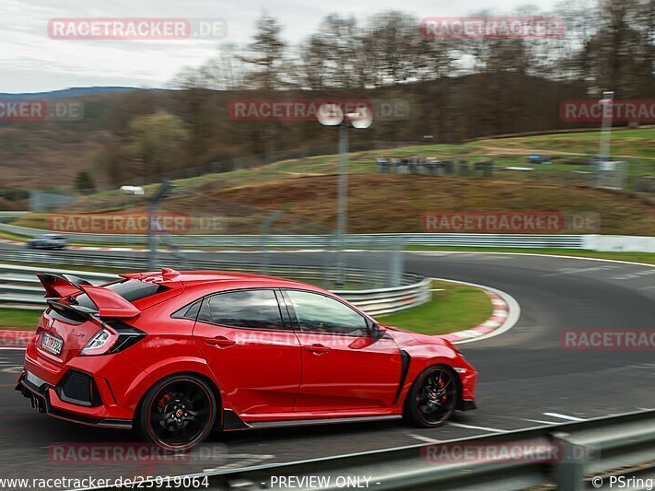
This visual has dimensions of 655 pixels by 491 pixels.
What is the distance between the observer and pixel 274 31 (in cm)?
7476

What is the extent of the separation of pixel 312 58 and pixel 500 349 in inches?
2770

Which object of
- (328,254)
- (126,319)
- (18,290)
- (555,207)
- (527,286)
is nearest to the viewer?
(126,319)

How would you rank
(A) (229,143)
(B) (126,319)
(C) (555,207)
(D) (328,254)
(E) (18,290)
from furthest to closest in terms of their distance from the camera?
(A) (229,143)
(C) (555,207)
(D) (328,254)
(E) (18,290)
(B) (126,319)

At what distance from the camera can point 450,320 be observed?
15111 millimetres

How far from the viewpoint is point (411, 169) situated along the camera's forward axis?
1986 inches

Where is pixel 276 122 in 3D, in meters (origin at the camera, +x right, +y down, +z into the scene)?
(-5.24, -12.67, 74.39)

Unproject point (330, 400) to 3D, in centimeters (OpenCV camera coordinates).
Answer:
(2, 132, 615)

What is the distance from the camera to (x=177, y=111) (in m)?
79.6

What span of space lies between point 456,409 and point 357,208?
38.5m

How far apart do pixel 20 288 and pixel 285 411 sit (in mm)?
8644

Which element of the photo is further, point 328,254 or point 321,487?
point 328,254

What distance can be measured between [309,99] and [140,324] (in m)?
73.0

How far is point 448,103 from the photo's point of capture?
262ft

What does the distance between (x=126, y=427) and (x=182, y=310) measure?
97cm

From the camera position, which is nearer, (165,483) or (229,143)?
(165,483)

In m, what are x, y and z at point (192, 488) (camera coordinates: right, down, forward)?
(-0.53, 0.95, 2.80)

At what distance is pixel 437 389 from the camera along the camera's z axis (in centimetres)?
681

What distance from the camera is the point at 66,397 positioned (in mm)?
5314

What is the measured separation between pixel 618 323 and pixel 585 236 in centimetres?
1898

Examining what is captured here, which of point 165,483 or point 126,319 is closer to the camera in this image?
point 165,483

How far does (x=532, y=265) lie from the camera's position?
87.4 ft

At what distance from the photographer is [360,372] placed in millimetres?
6245
